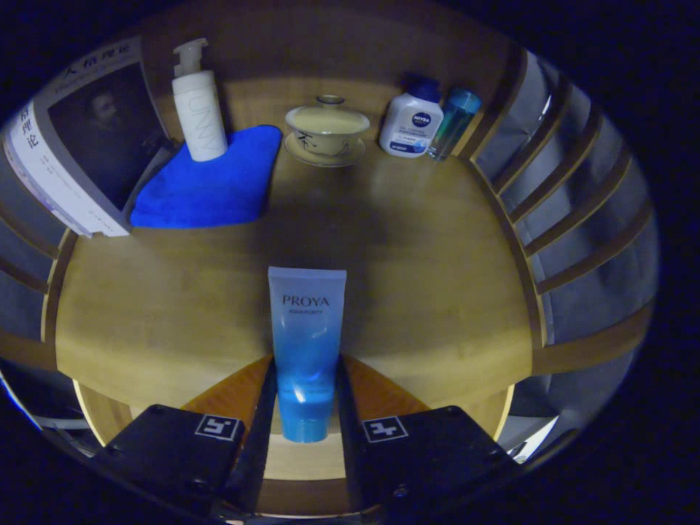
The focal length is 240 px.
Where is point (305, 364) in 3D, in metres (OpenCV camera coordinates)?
(-0.022, 0.062, 0.112)

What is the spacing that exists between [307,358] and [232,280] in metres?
0.101

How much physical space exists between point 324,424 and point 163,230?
0.773 feet

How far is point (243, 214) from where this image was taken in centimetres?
18.9

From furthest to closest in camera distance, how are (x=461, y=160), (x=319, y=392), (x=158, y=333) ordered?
(x=461, y=160), (x=158, y=333), (x=319, y=392)

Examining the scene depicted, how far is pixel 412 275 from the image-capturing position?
20.5 cm

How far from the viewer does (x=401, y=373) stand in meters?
0.164

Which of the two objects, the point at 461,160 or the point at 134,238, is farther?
the point at 461,160

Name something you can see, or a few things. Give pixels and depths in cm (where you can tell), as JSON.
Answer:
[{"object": "teal bottle", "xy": [453, 120], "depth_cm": 22.2}, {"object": "book", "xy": [82, 146]}, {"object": "wooden countertop", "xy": [424, 255], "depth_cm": 21.7}, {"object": "blue cap", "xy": [424, 90]}, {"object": "light-blue cosmetic tube", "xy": [306, 343], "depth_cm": 11.2}, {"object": "blue cloth", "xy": [209, 181], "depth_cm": 18.7}]

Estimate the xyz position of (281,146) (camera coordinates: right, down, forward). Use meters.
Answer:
(-0.079, -0.168, 0.251)

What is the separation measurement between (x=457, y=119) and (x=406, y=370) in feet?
1.059

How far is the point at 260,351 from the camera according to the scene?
0.495ft

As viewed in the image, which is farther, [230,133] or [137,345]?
[230,133]

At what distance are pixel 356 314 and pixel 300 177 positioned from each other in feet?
0.558

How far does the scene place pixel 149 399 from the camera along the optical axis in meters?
0.104

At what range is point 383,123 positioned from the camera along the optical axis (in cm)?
25.0

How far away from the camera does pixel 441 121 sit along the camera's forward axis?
0.701 ft

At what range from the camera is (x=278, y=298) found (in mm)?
109
